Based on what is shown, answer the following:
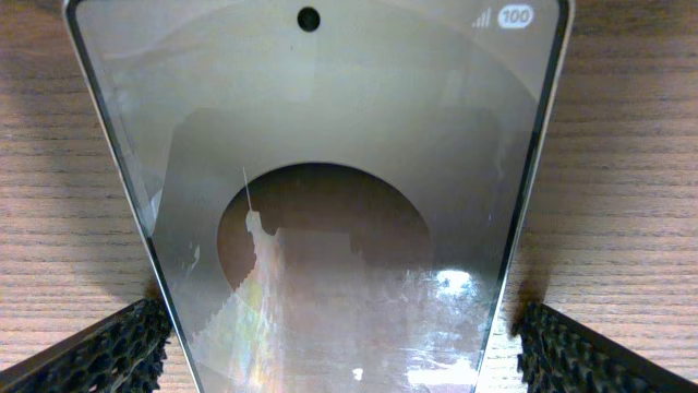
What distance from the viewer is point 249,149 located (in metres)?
0.071

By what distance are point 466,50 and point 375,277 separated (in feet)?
0.176

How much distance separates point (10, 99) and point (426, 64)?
80 mm

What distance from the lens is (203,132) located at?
0.228ft

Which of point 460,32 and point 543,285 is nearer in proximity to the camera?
point 460,32

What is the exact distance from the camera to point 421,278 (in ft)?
0.283

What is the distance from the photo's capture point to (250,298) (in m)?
0.090

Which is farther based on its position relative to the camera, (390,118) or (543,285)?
(543,285)

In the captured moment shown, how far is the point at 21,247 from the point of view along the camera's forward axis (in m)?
0.086

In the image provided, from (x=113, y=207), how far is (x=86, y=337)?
0.091ft

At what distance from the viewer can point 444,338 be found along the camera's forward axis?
96 millimetres

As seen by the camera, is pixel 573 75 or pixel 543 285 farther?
pixel 543 285

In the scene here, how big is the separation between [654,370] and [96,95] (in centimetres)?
11.2

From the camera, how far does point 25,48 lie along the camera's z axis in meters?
0.064

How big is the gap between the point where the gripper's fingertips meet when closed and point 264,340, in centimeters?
2.4

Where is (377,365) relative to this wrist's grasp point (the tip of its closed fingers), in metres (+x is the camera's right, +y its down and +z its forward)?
(0.008, 0.015, 0.006)

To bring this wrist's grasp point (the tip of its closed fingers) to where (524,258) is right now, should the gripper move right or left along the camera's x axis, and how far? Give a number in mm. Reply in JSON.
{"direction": "right", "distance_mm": 42}

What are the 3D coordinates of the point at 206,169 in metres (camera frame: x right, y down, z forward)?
(-0.030, -0.006, 0.073)

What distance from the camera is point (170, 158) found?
0.237ft

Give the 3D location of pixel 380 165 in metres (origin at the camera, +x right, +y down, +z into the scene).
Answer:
(0.006, -0.006, 0.072)

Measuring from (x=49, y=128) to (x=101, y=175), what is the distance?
0.013m

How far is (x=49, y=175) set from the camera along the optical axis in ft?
0.251

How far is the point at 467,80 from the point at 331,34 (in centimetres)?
2.6

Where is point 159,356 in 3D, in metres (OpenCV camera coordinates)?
(-0.050, 0.042, 0.092)

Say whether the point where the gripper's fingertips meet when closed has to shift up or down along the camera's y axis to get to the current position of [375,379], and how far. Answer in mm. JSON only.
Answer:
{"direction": "down", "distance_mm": 20}
